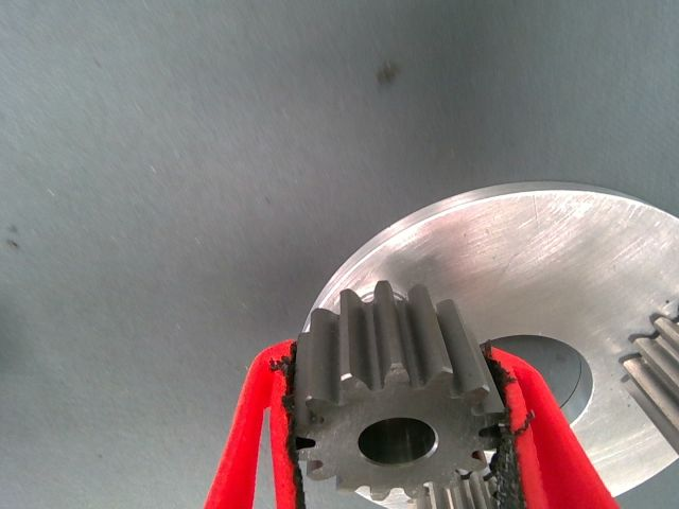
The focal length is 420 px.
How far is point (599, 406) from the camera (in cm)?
13.1
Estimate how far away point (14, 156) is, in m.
0.103
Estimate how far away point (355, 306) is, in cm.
8.9
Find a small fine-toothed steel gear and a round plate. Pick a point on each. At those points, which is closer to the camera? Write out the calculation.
Small fine-toothed steel gear: at (397, 397), depth ≈ 7.4 cm
Round plate: at (571, 264), depth ≈ 10.6 cm
Compare the depths: 7.4 < 10.6
Closer: small fine-toothed steel gear
